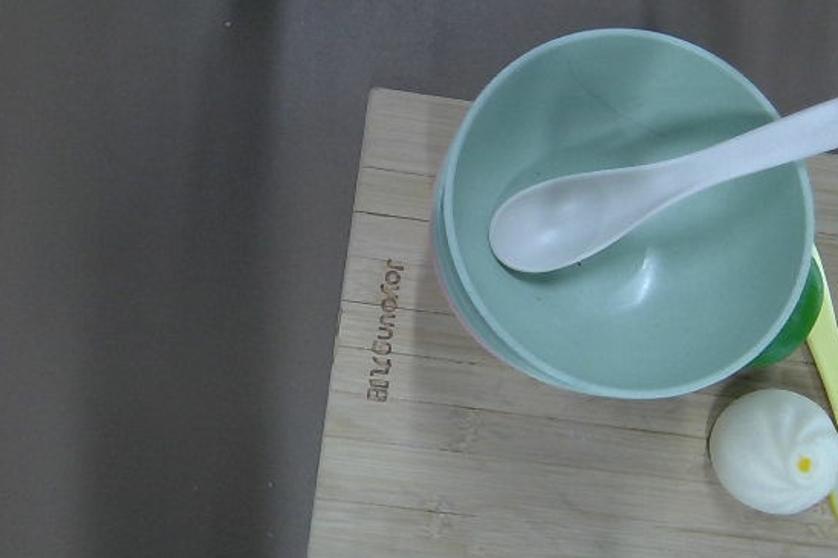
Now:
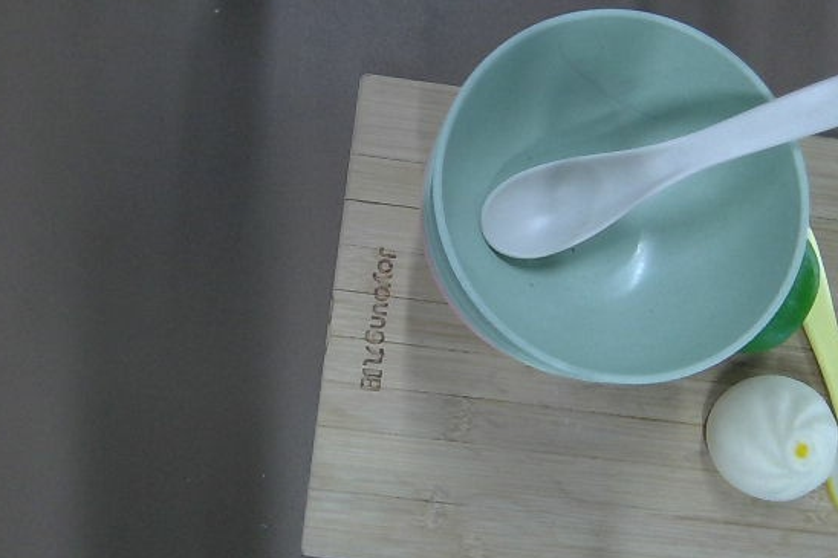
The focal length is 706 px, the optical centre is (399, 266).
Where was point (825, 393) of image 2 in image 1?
[827, 407]
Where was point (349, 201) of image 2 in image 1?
[358, 212]
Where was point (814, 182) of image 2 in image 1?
[817, 198]
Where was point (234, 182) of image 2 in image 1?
[244, 193]
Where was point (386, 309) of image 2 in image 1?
[393, 320]
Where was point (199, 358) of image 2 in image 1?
[207, 367]
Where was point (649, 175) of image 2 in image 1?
[656, 191]
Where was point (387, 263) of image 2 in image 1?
[395, 275]
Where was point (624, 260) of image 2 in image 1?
[630, 275]
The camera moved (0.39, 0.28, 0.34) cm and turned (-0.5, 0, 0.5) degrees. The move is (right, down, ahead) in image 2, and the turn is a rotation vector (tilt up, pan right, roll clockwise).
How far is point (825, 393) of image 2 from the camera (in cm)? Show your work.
Match in image 1: (827, 407)
Lens distortion: small
Corrected for the turn = (827, 407) rotated by (0.5, 0, -0.5) degrees = (827, 397)
Disparity in y = 397 - 393 = 4 px, too small to triangulate
Depth ≈ 36.0 cm
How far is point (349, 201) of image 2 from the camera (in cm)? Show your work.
Match in image 1: (358, 212)
Lens distortion: small
Corrected for the turn = (358, 212) rotated by (0.5, 0, -0.5) degrees = (357, 206)
Disparity in x = 357 - 349 = 8 px, too small to triangulate
Depth ≈ 35.4 cm
